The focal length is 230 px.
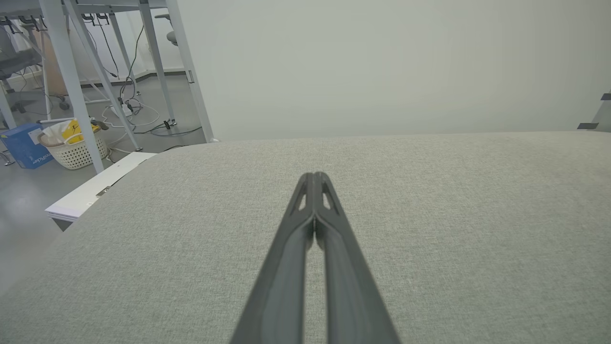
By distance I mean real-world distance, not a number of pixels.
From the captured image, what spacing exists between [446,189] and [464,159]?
102mm

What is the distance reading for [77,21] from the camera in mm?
949

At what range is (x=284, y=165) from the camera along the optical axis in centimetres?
38.1

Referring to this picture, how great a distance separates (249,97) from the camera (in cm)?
68.0

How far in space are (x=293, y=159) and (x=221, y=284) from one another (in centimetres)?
22.1

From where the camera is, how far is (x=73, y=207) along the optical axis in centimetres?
62.8

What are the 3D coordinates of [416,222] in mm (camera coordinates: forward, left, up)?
(264, -127, -68)

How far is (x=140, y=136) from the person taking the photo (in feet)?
4.796

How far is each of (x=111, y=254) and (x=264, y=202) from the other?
183 mm

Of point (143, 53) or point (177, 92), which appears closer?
point (177, 92)

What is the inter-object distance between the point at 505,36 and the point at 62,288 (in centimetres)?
92.9

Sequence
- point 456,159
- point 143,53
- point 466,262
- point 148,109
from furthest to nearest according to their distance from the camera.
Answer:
1. point 143,53
2. point 148,109
3. point 456,159
4. point 466,262

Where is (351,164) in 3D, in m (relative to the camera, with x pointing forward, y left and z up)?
(0.372, -0.073, -0.001)

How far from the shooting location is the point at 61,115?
1.886m

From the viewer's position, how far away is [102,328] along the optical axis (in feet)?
0.632

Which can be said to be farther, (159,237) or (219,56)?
(219,56)

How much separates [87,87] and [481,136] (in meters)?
3.443

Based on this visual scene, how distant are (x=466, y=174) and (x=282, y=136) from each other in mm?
525

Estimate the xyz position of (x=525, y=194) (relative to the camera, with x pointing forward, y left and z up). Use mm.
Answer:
(292, -286, -41)

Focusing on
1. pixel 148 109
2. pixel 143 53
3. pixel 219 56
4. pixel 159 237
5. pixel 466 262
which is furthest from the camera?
pixel 143 53

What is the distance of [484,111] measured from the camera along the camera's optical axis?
2.159ft

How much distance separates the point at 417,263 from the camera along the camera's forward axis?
0.734ft

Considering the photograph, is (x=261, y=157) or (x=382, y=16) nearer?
(x=261, y=157)
